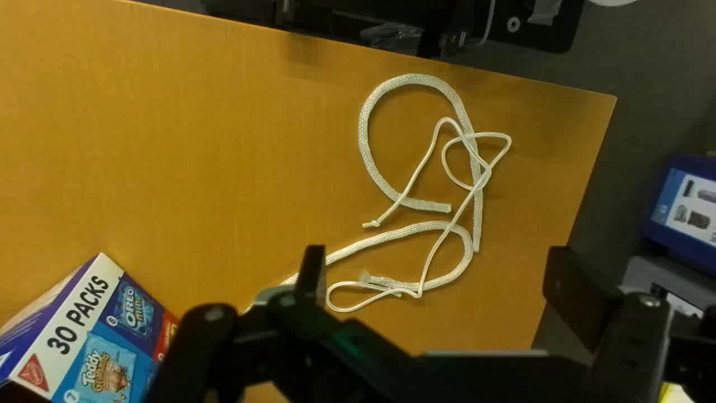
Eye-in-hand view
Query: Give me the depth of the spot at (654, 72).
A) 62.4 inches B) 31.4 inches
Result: A) 62.4 inches
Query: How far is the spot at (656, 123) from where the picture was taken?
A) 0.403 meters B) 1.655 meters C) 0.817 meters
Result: B) 1.655 meters
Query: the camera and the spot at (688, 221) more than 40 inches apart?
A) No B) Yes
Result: B) Yes
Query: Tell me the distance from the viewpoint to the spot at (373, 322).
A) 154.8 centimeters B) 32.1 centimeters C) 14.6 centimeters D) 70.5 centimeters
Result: D) 70.5 centimeters
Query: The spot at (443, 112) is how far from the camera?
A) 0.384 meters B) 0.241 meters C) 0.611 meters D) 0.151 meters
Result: C) 0.611 meters
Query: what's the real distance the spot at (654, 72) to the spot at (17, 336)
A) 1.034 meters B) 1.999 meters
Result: B) 1.999 meters
